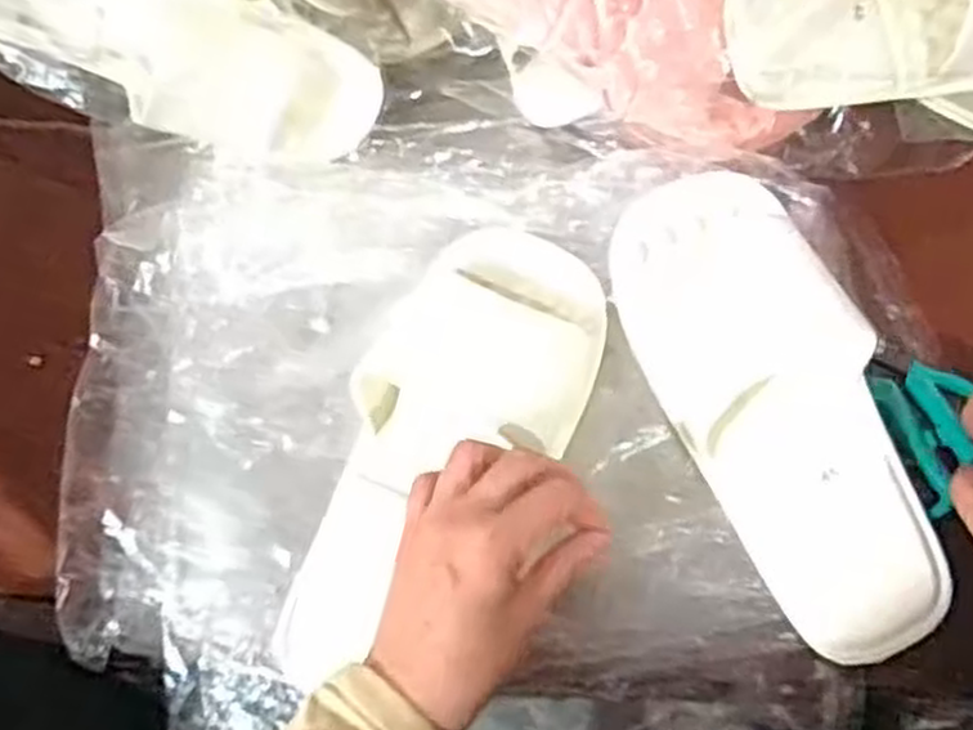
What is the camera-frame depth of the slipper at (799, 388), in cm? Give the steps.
Edge pixels: (659, 185), (924, 636)
Real size across the line of sight: about 28.1 cm
Size in pixels = sqrt((924 - 659)^2 + (636 - 185)^2) = 523 px
Focal length: about 970 px
Depth = focal length * real size / size in pixels = 970 * 28.1 / 523 = 52.1 cm
